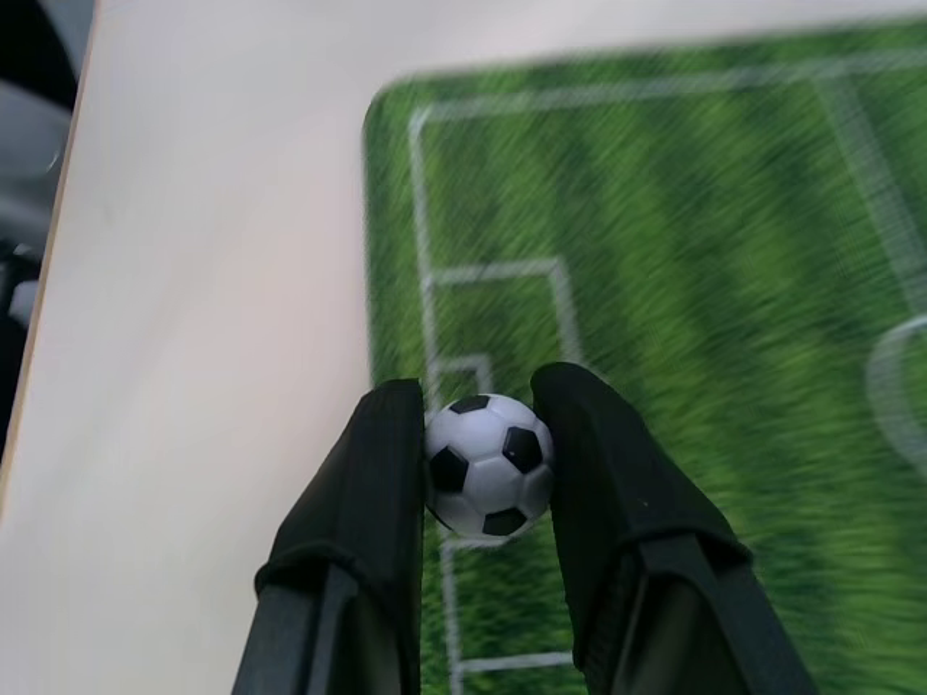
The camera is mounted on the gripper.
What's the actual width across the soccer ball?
1.8 cm
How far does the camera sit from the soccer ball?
8.0 cm
